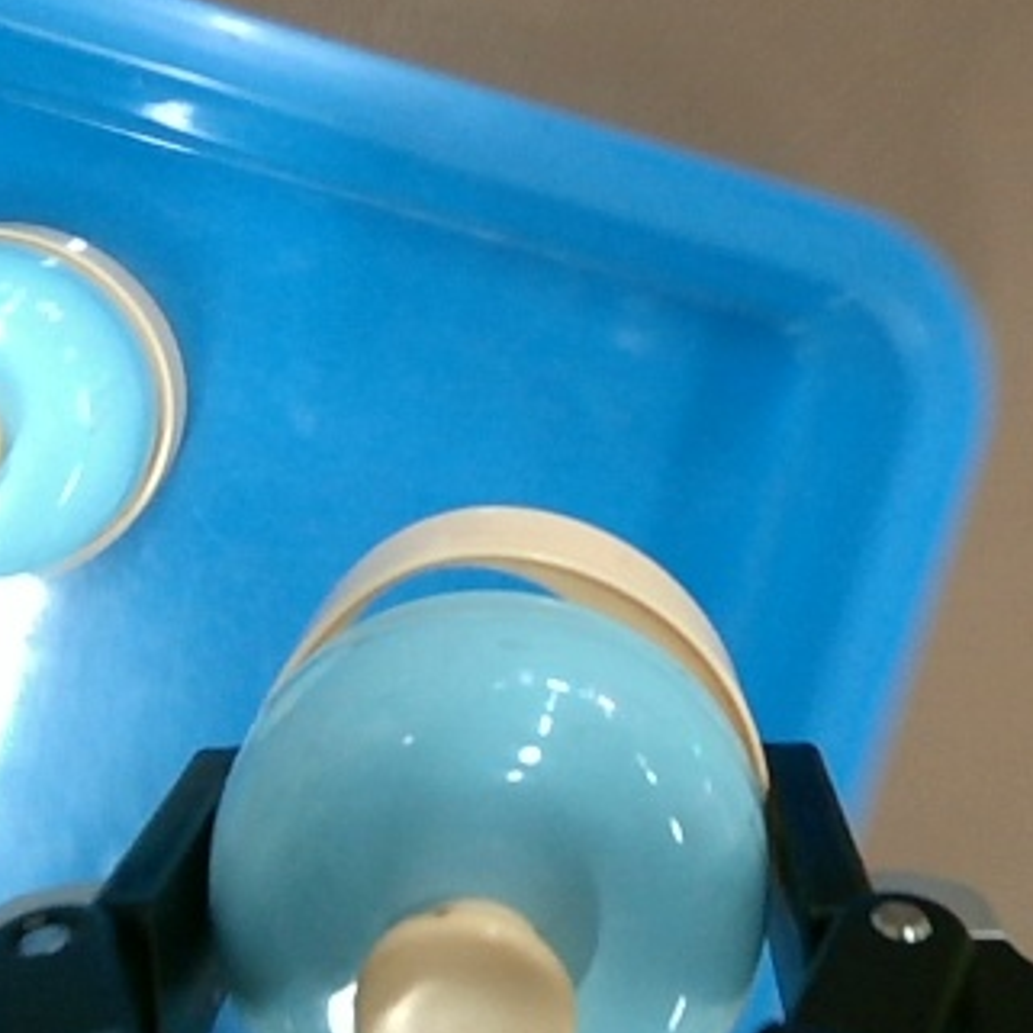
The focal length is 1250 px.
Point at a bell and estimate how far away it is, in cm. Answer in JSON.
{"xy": [490, 867], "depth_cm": 11.2}
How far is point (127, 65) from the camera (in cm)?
20.0
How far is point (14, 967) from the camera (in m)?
0.108
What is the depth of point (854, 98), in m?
0.252
